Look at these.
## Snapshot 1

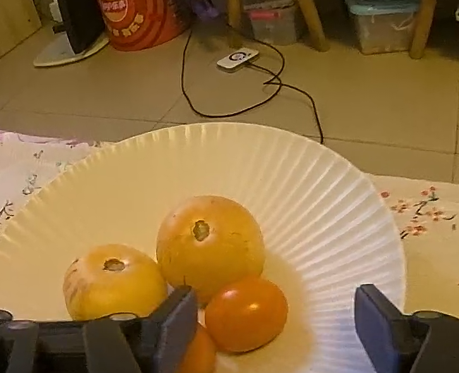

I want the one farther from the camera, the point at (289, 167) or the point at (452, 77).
the point at (452, 77)
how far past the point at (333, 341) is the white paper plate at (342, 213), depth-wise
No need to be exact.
4 cm
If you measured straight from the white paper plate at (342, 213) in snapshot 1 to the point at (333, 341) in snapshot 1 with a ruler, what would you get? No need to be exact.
7 cm
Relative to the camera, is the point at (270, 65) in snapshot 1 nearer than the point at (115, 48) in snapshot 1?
yes
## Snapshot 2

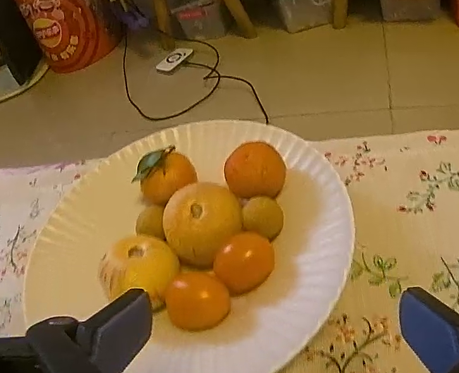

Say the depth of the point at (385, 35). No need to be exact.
99 cm
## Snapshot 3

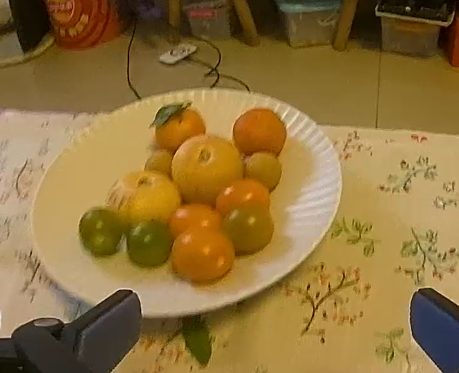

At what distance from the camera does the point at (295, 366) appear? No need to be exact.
24 cm
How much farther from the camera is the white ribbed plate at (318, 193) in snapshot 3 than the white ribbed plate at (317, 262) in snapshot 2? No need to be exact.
5 cm
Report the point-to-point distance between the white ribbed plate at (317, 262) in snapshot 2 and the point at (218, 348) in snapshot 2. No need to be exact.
7 cm
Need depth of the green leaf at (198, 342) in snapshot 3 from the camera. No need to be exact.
27 cm
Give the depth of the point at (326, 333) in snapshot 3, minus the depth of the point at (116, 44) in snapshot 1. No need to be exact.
-104 cm
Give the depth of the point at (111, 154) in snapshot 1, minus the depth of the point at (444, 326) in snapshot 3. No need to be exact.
17 cm
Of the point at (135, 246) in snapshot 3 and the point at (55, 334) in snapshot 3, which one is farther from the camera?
the point at (135, 246) in snapshot 3
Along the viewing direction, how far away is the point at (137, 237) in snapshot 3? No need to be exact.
28 cm
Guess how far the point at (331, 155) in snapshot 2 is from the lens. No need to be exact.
33 cm
